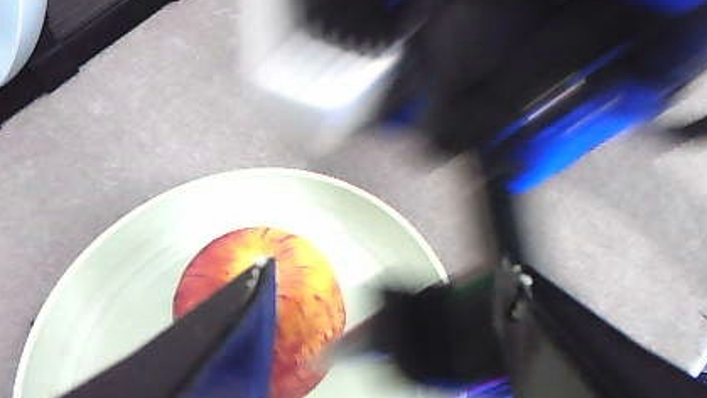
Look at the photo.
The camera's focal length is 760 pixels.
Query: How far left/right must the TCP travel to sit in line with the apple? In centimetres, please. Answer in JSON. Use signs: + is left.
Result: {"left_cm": 3.3}
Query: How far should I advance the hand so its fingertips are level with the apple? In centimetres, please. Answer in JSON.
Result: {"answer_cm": 16.6}
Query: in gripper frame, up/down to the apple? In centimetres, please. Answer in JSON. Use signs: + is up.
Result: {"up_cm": -10.9}
